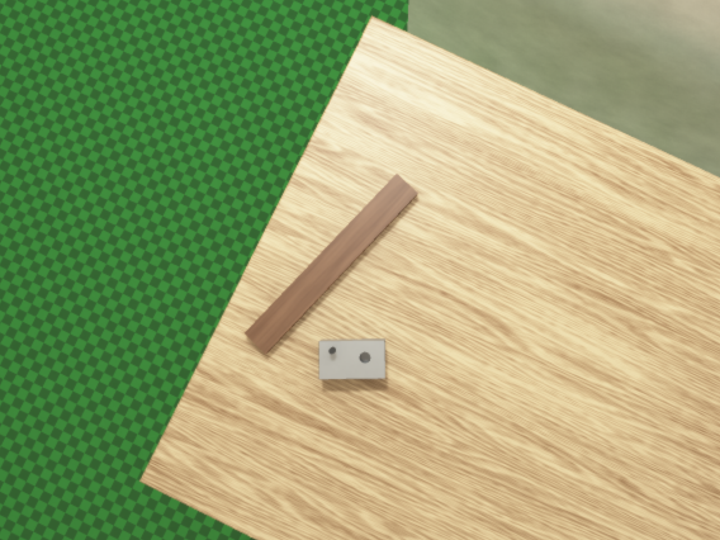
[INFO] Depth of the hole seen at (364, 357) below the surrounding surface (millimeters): 21 millimetres
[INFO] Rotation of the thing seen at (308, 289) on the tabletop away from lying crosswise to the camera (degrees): 46°
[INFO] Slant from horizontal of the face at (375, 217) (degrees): 0°
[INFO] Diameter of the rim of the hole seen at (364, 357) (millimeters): 12 millimetres
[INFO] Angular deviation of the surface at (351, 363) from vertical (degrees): 90°
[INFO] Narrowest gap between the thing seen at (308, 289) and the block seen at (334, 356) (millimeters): 35 millimetres
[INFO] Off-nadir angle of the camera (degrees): 3°
